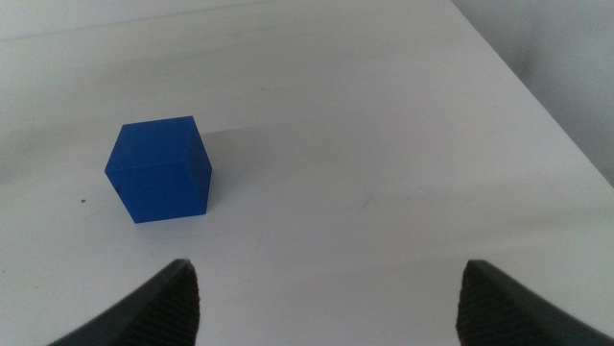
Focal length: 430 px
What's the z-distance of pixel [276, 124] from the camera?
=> 38.2 cm
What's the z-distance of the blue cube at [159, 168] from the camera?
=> 27.5 cm
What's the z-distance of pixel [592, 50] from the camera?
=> 45.9 cm
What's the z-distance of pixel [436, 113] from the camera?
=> 37.2 cm
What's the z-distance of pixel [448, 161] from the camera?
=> 32.6 cm
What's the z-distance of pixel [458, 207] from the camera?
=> 29.2 cm
